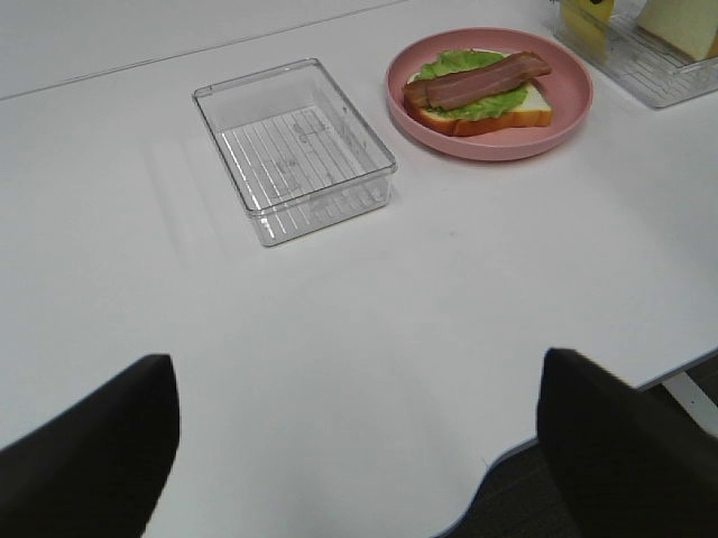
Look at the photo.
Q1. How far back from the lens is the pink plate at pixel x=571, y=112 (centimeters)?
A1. 55.8 cm

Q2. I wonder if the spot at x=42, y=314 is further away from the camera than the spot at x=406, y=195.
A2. no

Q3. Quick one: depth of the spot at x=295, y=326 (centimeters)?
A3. 42.1 cm

